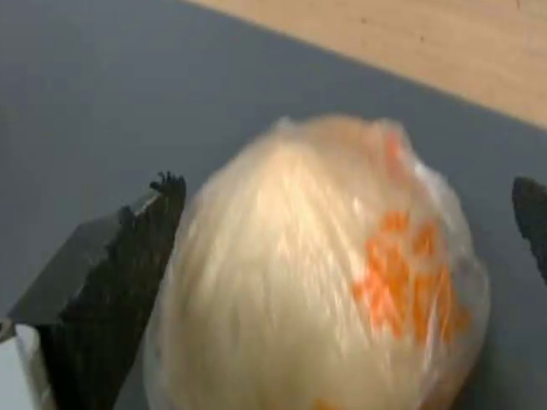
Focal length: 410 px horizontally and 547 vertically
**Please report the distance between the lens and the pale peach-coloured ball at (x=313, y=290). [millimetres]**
90 millimetres

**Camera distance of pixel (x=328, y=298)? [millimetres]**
89 millimetres

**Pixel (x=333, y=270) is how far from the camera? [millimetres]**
90 millimetres

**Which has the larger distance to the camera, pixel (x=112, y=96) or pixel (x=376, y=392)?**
Pixel (x=112, y=96)

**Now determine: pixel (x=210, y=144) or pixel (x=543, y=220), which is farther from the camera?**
Pixel (x=210, y=144)

